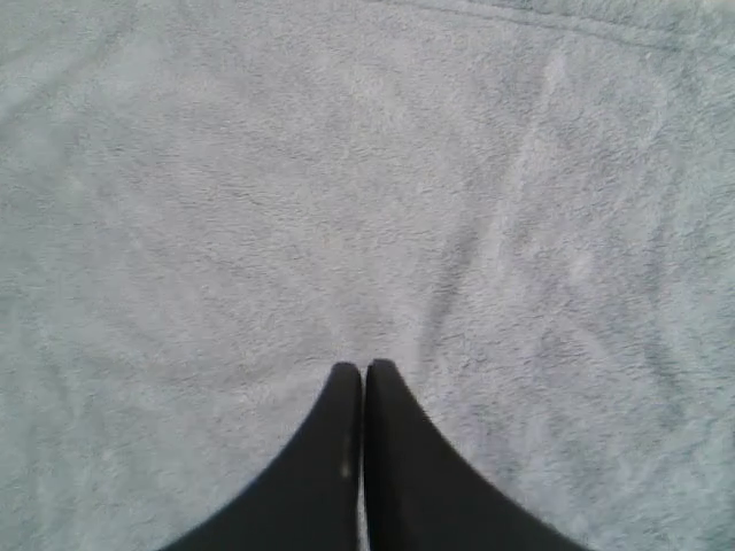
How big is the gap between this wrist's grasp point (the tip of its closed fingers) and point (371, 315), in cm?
12.3

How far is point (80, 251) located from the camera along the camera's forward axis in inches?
10.89

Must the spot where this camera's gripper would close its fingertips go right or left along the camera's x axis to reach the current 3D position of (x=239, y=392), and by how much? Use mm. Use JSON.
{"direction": "left", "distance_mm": 54}

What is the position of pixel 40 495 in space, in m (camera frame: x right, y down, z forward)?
(-0.143, 0.108, 0.252)

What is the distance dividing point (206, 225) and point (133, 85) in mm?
90

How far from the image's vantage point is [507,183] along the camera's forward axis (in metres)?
0.245

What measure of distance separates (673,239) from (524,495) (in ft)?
0.380

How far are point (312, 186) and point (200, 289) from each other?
0.070m

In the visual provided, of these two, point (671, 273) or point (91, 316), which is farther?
point (91, 316)

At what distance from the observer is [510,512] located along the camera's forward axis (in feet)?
0.219

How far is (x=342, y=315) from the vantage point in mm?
245

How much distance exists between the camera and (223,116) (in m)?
0.281

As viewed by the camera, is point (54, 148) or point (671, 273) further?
point (54, 148)

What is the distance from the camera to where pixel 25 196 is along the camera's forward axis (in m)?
0.290

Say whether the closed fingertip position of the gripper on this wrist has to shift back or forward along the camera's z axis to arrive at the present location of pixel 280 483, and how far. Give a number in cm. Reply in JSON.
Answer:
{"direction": "back", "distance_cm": 4.8}

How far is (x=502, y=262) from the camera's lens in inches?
9.34

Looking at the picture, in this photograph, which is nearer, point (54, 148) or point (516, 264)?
point (516, 264)

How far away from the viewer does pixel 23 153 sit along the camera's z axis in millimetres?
297

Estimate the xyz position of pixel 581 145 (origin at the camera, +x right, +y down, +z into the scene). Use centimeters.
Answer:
(9.2, -4.5, 24.3)

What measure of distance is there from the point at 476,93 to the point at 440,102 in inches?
0.64

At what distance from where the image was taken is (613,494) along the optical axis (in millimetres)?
209

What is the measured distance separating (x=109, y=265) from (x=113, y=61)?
0.366 ft

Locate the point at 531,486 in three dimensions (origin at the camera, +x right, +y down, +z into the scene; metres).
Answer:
(0.062, 0.089, 0.215)

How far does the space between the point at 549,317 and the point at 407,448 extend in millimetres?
161

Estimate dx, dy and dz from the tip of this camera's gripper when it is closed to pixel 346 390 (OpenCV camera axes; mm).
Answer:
(-3, -7, -20)
